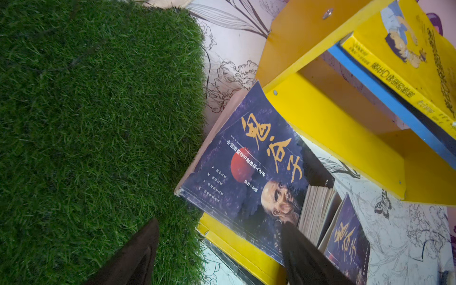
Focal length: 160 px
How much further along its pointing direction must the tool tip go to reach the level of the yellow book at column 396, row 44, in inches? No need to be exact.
5 in.

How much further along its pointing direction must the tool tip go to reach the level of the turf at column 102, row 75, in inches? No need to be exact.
5 in.

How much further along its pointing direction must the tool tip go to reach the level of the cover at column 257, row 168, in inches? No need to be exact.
4 in.

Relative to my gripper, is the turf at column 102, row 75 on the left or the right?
Left, judging by the image.

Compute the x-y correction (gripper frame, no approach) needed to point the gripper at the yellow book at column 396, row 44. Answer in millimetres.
It's 190 mm to the right and 96 mm up.

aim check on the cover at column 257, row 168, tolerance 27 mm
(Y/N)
N

